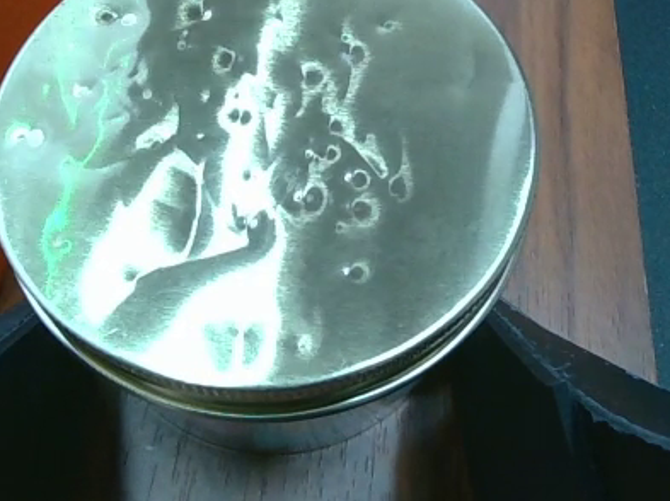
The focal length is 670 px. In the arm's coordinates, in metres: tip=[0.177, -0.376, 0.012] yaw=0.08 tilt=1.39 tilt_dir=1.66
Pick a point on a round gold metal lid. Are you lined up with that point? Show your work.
Round gold metal lid: pixel (259, 147)
Going straight down, the gripper lands at: (274, 292)
Error right in the picture: about 0.003 m
Error up in the picture: about -0.002 m
Picture right, in the arm's axes = (cos(yaw), sin(yaw)) = (cos(0.08), sin(0.08)) = (0.997, 0.080)
Picture up, in the arm's axes = (-sin(yaw), cos(yaw)) = (-0.080, 0.997)
Move = error right * picture right + error up * picture up = 0.003 * (0.997, 0.080) + (-0.002) * (-0.080, 0.997) = (0.003, -0.002) m
New position = tip + move = (0.177, -0.376) + (0.003, -0.002) = (0.180, -0.378) m
Distance to move = sqrt(0.003^2 + (-0.002)^2) = 0.004 m
Lined up (within 0.02 m)? 0.004 < 0.02, so yes
